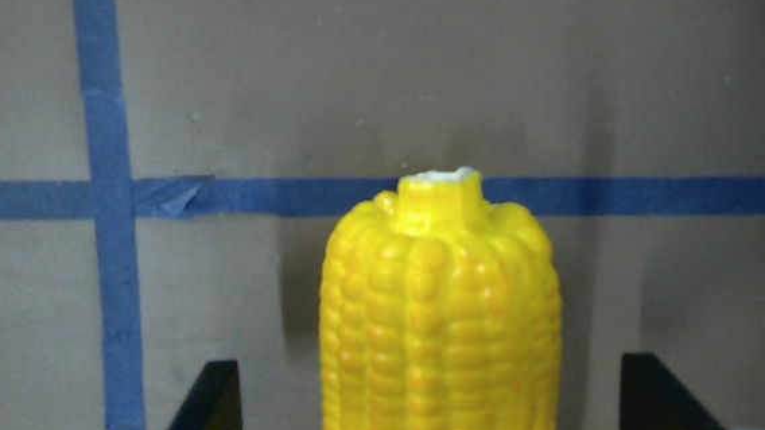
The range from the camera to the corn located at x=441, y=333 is 12 cm.
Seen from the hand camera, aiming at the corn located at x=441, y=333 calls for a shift up.
